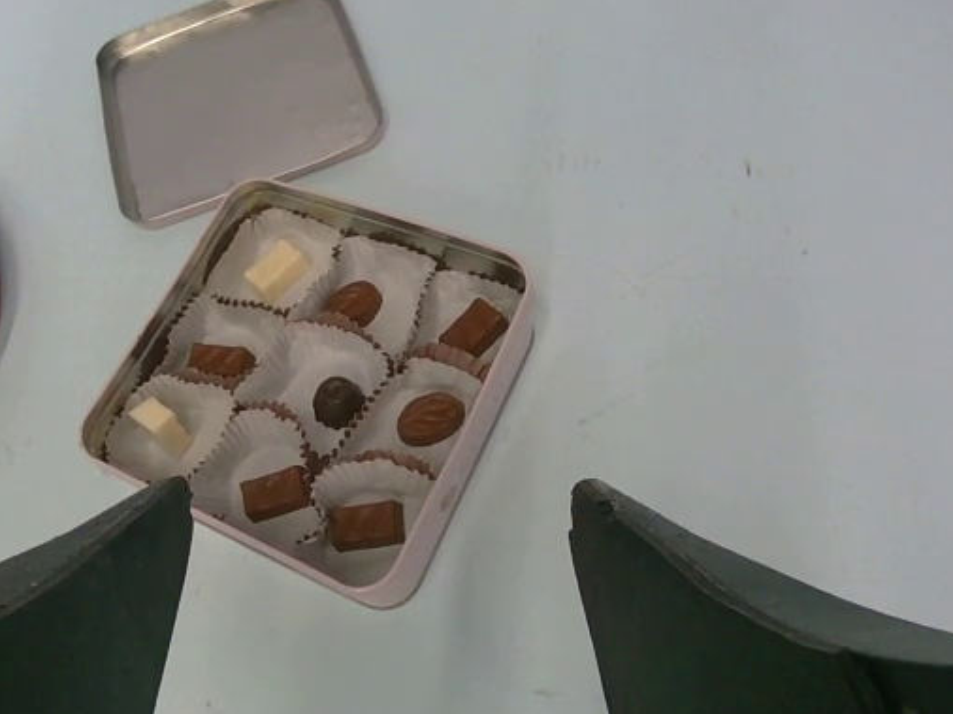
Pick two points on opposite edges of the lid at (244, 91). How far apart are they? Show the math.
Real size ~ 19.0 cm
Edges: (110, 142), (359, 49)
Size in the image = sqrt((359 - 110)**2 + (142 - 49)**2) = 266 px
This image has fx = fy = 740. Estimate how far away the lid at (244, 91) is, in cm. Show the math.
Depth = focal length * real size / size in the image = 740 * 19.0 / 266 = 52.9 cm
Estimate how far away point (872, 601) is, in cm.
32.6
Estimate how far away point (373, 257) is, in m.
0.42
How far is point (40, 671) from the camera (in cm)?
8.6
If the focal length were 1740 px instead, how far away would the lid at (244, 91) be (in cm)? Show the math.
Depth = focal length * real size / size in the image = 1740 * 19.0 / 266 = 124.3 cm
